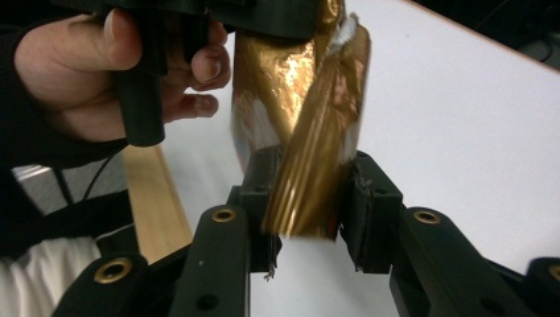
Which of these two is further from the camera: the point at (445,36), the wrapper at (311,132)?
The point at (445,36).

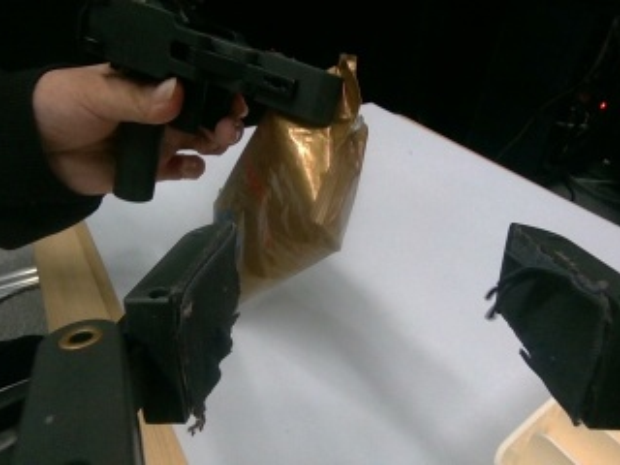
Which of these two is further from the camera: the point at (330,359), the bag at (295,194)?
The point at (330,359).

